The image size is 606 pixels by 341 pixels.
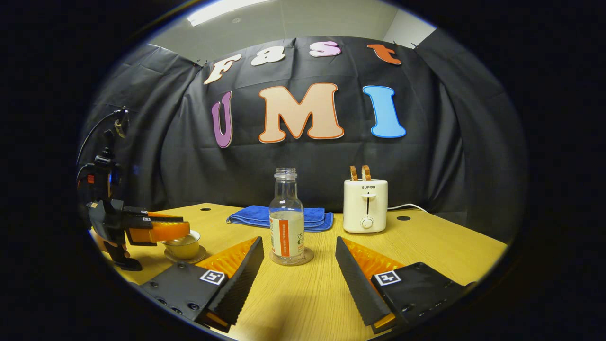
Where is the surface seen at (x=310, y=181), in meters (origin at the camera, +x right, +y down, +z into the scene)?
(0.031, 0.030, 0.631)

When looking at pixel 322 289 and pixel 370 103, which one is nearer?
pixel 322 289

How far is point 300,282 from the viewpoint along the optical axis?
7.44 inches

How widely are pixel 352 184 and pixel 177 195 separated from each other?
40.74 inches

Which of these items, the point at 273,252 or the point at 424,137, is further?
the point at 424,137

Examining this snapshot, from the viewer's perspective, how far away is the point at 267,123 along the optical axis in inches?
25.56

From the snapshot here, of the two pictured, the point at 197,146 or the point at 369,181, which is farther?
the point at 197,146

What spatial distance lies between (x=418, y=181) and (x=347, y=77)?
64.2 centimetres

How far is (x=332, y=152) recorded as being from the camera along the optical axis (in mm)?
606

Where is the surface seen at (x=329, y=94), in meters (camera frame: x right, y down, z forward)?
(0.118, -0.409, 0.587)

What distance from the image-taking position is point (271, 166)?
664 mm

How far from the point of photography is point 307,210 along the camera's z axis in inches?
22.96

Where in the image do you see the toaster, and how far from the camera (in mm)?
(365, 205), 367 mm

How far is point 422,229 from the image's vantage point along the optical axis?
1.057 ft

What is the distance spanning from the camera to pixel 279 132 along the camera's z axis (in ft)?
2.098

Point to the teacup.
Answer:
(183,245)

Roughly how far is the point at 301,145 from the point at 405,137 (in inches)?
18.19

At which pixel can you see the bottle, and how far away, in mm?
[286,220], 237 mm

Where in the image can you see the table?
(425, 251)

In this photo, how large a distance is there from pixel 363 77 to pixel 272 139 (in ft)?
1.901

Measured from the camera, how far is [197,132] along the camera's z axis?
74.9 centimetres
